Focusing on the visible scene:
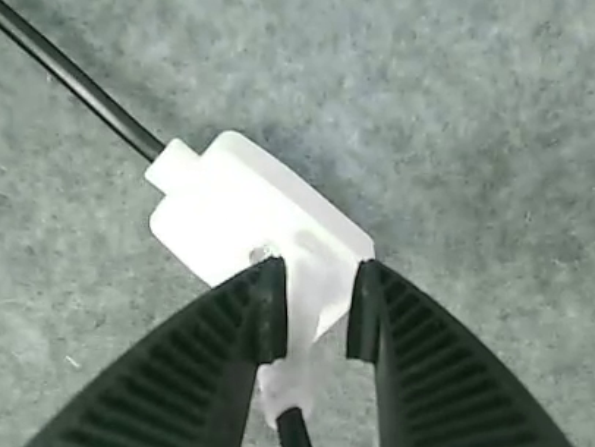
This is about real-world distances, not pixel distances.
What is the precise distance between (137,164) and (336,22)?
0.060m

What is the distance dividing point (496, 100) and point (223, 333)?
3.56 inches

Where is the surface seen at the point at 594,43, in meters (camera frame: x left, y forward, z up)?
(-0.071, 0.151, 0.043)

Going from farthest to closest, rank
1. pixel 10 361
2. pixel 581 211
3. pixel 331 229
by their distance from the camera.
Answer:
pixel 10 361 > pixel 581 211 > pixel 331 229

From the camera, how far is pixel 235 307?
0.117 meters

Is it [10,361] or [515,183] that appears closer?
[515,183]

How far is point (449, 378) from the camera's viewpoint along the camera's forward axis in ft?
0.323

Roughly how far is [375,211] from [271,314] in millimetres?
58

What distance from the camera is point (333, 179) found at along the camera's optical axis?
16.6 centimetres

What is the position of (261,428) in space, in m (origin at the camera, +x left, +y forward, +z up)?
(0.010, 0.197, -0.059)

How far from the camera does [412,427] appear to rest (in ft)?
0.296

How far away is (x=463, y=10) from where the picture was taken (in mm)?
149

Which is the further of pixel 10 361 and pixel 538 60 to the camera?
pixel 10 361

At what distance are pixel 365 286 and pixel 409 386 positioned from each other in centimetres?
3.0

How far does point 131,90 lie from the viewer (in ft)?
0.518

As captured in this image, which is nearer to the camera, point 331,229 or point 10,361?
point 331,229

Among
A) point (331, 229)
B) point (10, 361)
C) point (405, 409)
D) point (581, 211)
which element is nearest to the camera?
point (405, 409)

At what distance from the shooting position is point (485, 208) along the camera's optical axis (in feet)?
0.553

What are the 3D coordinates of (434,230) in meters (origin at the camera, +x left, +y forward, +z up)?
(-0.036, 0.171, -0.002)

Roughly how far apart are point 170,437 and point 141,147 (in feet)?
0.284

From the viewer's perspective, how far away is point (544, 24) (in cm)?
15.0

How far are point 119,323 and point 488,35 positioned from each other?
0.121m

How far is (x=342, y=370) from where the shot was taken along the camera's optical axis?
18.9cm
